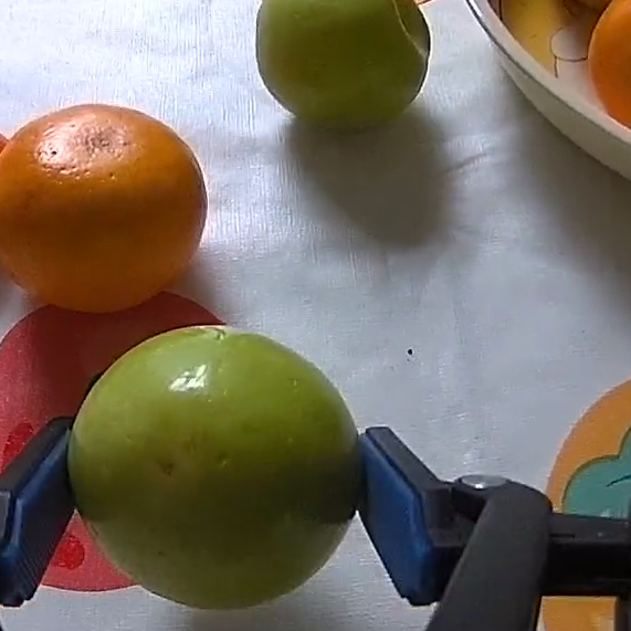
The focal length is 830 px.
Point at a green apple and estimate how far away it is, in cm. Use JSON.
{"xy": [212, 449], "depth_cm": 11.7}
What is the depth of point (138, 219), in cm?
20.1
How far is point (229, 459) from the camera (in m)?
0.117
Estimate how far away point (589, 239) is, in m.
0.222
